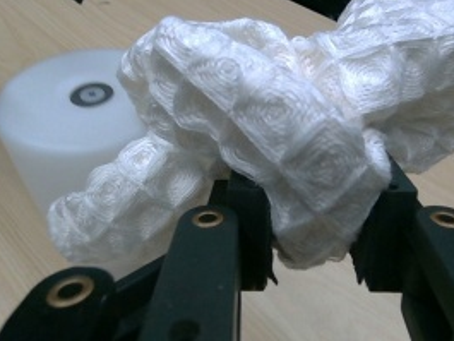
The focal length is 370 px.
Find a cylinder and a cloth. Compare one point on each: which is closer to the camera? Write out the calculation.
Cylinder: at (64, 127), depth ≈ 15.5 cm
Cloth: at (321, 101), depth ≈ 7.1 cm
Comparison: 7.1 < 15.5
Closer: cloth
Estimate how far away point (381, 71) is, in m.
0.078
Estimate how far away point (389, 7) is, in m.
0.088
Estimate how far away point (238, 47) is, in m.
0.078
